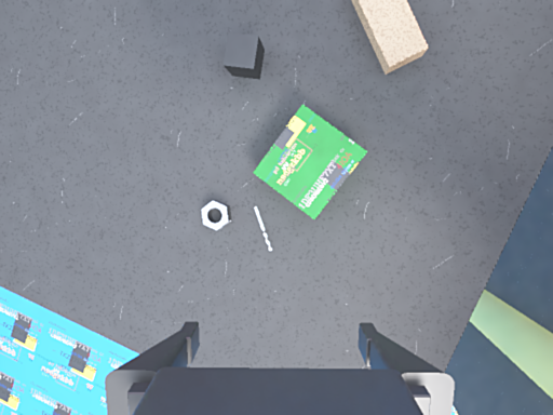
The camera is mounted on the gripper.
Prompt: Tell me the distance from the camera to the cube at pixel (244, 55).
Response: 42.4 cm

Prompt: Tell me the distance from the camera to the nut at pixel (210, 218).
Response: 48.0 cm

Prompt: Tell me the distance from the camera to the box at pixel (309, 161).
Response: 40.9 cm

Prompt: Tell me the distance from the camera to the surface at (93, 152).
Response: 51.7 cm

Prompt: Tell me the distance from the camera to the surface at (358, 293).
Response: 46.5 cm

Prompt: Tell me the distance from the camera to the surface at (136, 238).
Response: 51.5 cm

